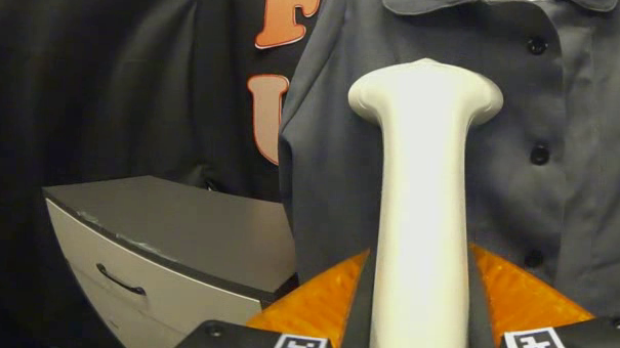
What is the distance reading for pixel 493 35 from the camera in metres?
0.216

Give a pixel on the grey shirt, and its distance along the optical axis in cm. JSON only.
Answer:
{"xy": [574, 141], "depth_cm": 19.7}

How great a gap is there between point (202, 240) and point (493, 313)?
1.342 ft

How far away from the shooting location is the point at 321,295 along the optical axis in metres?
0.114

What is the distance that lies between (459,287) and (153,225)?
0.468m

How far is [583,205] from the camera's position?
0.197 metres

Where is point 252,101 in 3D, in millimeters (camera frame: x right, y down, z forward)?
(-210, -277, 1151)

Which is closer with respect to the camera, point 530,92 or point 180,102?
point 530,92

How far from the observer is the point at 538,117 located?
206 mm

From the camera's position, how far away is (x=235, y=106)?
119.9 centimetres

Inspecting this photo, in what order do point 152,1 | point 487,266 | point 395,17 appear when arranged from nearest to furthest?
point 487,266, point 395,17, point 152,1

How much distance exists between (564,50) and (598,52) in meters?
0.038

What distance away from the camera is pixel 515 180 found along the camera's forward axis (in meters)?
0.219

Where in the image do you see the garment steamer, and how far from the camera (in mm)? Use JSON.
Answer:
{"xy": [422, 245], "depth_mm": 115}

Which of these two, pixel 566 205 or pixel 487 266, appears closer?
pixel 487 266

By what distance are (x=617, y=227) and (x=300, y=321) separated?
0.262 m

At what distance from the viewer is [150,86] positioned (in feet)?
3.353

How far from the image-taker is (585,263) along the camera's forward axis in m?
0.199

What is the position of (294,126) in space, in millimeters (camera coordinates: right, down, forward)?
(-13, -42, 266)
